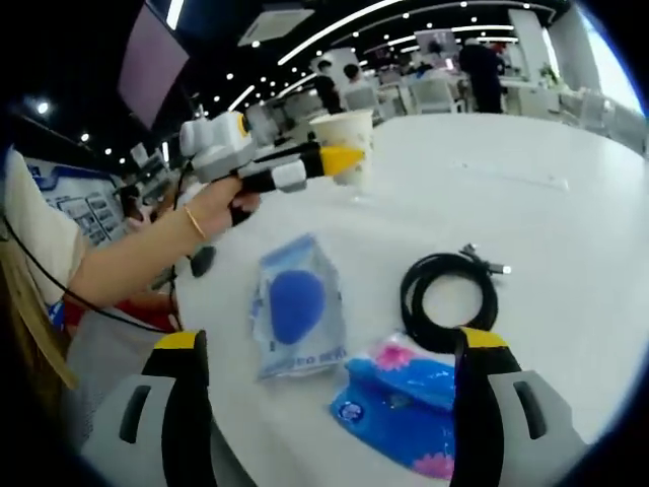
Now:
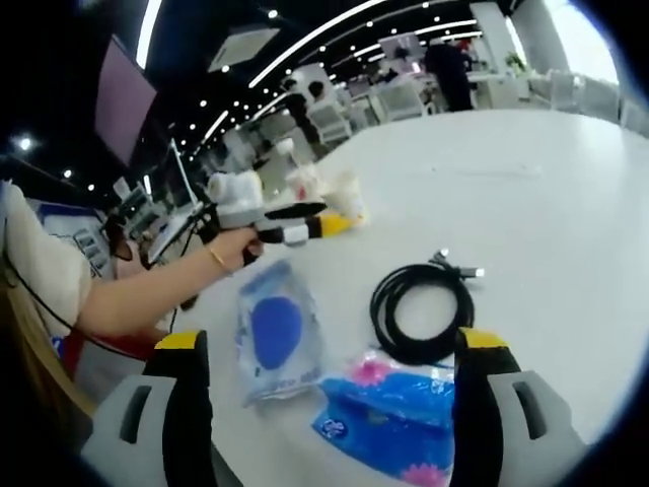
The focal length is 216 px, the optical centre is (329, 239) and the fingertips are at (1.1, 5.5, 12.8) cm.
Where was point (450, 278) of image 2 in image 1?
[478, 271]
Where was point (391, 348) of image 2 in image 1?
[417, 333]
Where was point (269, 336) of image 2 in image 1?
[288, 309]
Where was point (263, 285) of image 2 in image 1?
[285, 257]
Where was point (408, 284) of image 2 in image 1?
[437, 272]
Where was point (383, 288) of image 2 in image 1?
[413, 273]
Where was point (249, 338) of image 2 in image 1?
[266, 310]
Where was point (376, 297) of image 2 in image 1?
[405, 282]
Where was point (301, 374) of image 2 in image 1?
[321, 353]
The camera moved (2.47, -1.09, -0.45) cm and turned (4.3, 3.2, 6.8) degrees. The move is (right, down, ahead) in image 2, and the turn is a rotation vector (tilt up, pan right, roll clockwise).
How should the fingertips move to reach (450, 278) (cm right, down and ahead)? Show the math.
In image 1: (478, 271)
Lens distortion: too large to triangulate
Depth ~ 19.6 cm
Right of the camera ~ 12.6 cm
Down from the camera ~ 4.1 cm
Offset = (right, down, depth) - fingertips = (12.6, 4.1, 19.6) - (1.1, 5.5, 12.8) = (11.5, -1.4, 6.8) cm
Between the fingers? no
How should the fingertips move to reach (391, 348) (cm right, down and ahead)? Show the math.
In image 1: (417, 333)
Lens distortion: too large to triangulate
Depth ~ 17.5 cm
Right of the camera ~ 5.8 cm
Down from the camera ~ 10.1 cm
Offset = (right, down, depth) - fingertips = (5.8, 10.1, 17.5) - (1.1, 5.5, 12.8) = (4.7, 4.6, 4.7) cm
Between the fingers? no
